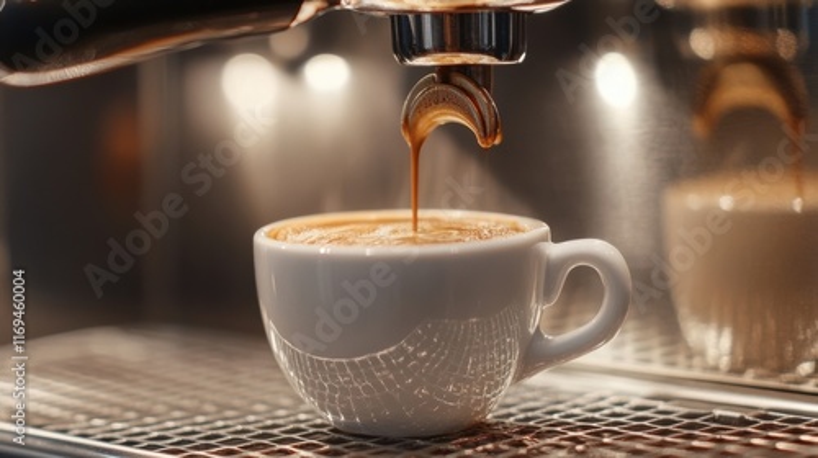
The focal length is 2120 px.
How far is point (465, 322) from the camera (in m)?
0.55
